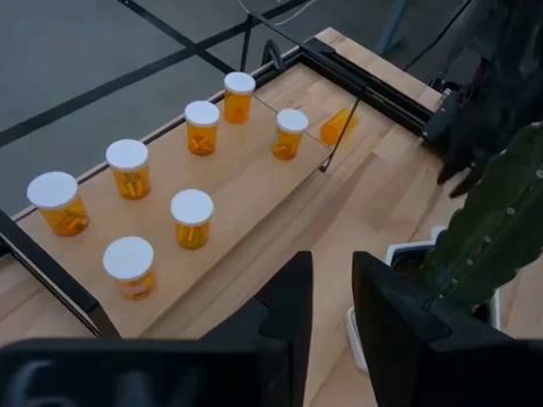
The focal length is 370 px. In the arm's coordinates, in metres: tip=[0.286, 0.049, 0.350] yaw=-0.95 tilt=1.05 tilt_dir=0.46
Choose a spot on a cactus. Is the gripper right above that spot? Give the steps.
Cactus: at (541, 181)
Going straight down, the gripper lands: below the image
Error right in the image: about 0.154 m
Error up in the image: about 0.103 m
Image right, in the arm's axes = (cos(yaw), sin(yaw)) = (cos(-0.95), sin(-0.95)) = (0.582, -0.813)
Image up, in the arm's axes = (-sin(yaw), cos(yaw)) = (0.813, 0.582)
Move = error right * image right + error up * image up = 0.154 * (0.582, -0.813) + 0.103 * (0.813, 0.582) = (0.173, -0.065) m
Goal = tip + move = (0.286, 0.049) + (0.173, -0.065) = (0.459, -0.016) m
Distance to move = sqrt(0.173^2 + (-0.065)^2) = 0.185 m
Lined up (within 0.02 m)? 0.185 >= 0.02, so no
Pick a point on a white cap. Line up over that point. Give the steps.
White cap: at (191, 204)
Going straight down, the gripper lands: below the image
Error right in the image: about -0.073 m
Error up in the image: about 0.199 m
Image right, in the arm's axes = (cos(yaw), sin(yaw)) = (cos(-0.95), sin(-0.95)) = (0.582, -0.813)
Image up, in the arm's axes = (-sin(yaw), cos(yaw)) = (0.813, 0.582)
Move = error right * image right + error up * image up = -0.073 * (0.582, -0.813) + 0.199 * (0.813, 0.582) = (0.119, 0.175) m
Goal = tip + move = (0.286, 0.049) + (0.119, 0.175) = (0.405, 0.224) m
Distance to move = sqrt(0.119^2 + 0.175^2) = 0.212 m
Already lined up (within 0.02 m)? 0.212 >= 0.02, so no
